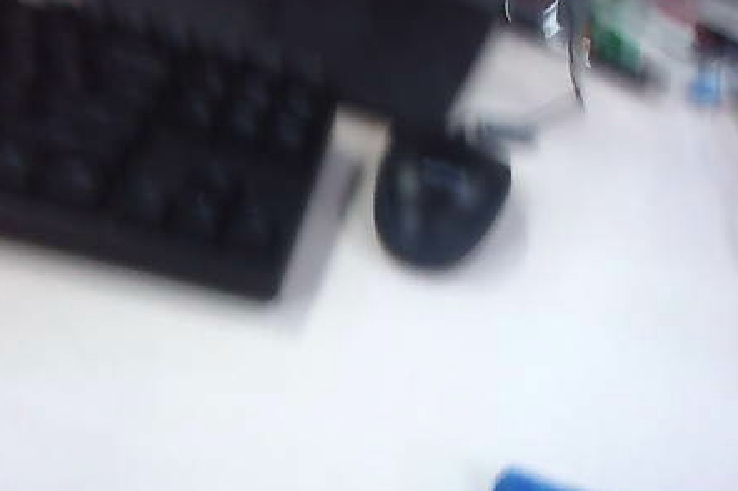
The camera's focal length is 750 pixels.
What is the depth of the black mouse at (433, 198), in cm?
33.5
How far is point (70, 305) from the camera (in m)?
0.270
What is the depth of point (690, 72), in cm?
55.7
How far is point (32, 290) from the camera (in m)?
0.271
